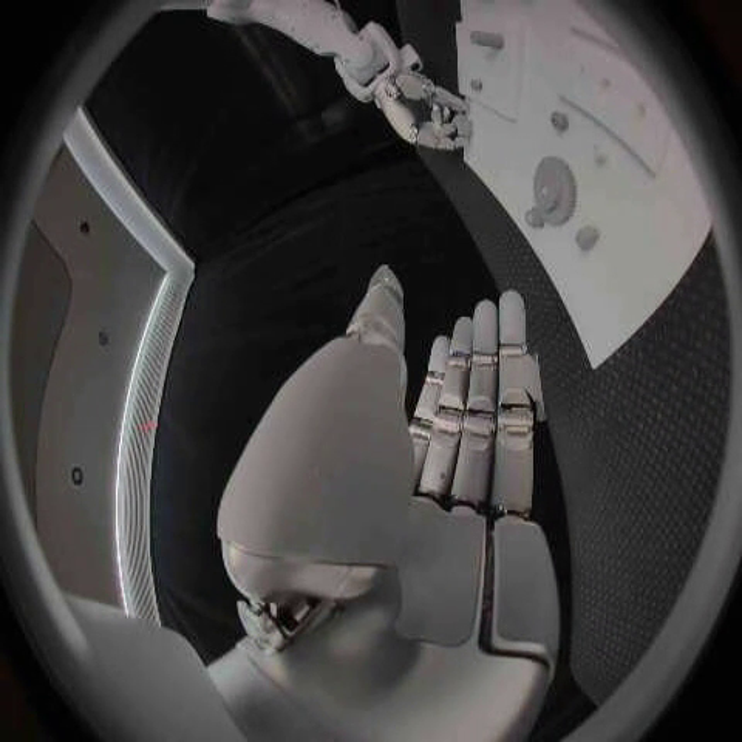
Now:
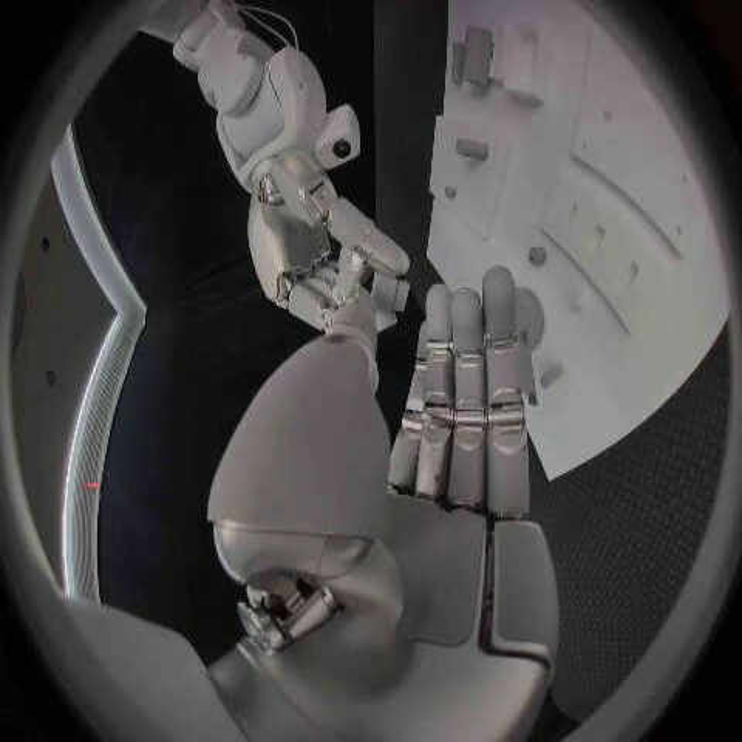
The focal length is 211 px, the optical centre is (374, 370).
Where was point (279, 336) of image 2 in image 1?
[329, 264]
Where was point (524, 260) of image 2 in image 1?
[550, 130]
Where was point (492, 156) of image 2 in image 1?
[507, 41]
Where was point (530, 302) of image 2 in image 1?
[560, 168]
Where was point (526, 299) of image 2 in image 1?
[555, 166]
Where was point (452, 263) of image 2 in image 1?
[485, 156]
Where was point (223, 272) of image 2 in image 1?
[269, 216]
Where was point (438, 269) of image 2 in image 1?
[474, 168]
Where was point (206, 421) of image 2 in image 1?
[259, 347]
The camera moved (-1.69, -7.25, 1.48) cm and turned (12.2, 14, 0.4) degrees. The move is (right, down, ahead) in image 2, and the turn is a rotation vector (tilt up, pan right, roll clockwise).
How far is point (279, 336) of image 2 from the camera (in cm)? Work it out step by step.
Same point in image 1: (329, 264)
Lens distortion: too large to triangulate
Depth by eye ≈ 84.3 cm
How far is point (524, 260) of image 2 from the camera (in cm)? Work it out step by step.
Same point in image 1: (550, 130)
Lens distortion: too large to triangulate
Depth by eye ≈ 17.6 cm
